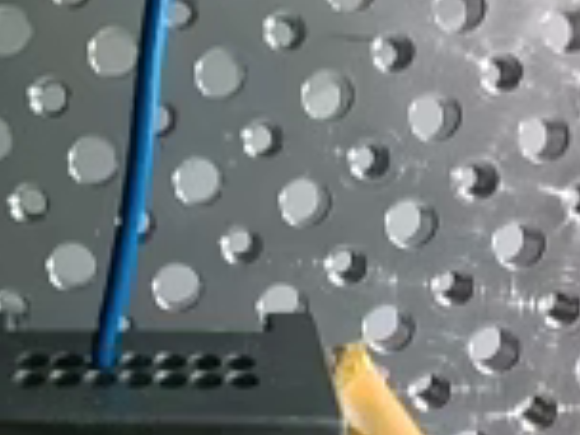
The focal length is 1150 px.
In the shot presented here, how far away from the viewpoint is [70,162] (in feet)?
0.682

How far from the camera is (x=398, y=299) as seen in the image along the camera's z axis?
0.219 m

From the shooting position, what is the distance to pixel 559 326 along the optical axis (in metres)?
0.225

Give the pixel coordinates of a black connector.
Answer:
(135, 398)

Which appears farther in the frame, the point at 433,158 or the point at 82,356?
the point at 433,158

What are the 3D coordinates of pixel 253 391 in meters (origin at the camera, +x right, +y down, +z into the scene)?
(-0.004, 0.018, 0.119)

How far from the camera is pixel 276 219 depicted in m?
0.214

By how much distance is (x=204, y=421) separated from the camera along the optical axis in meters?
0.114

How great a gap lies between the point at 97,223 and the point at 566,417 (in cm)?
9.5

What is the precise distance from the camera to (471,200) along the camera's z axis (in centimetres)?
22.0

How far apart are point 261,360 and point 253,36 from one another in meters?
0.100

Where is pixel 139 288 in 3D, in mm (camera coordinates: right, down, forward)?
(-28, 13, 212)

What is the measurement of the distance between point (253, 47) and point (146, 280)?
47mm

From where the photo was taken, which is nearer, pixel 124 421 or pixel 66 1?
pixel 124 421

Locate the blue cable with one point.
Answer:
(146, 59)

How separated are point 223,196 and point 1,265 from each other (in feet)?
0.141

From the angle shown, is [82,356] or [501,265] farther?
[501,265]

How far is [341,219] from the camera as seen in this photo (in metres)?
0.217

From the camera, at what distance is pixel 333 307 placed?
0.218m
